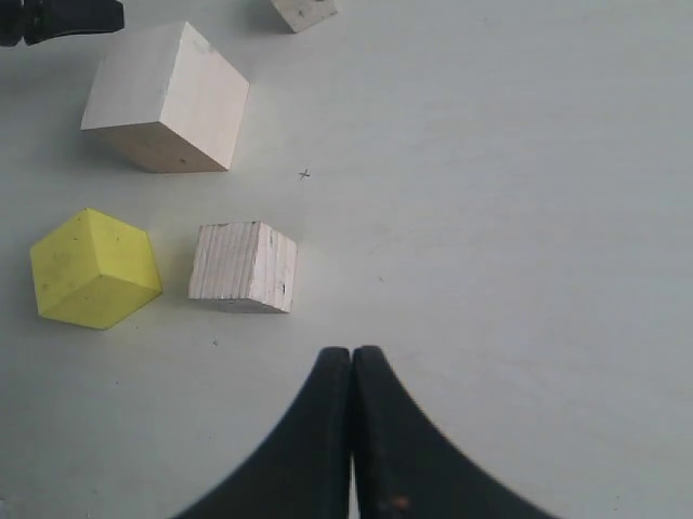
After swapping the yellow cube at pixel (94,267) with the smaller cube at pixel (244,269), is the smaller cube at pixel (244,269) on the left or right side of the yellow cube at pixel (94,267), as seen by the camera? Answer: left
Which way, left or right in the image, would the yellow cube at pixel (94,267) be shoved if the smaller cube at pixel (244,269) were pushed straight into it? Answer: left
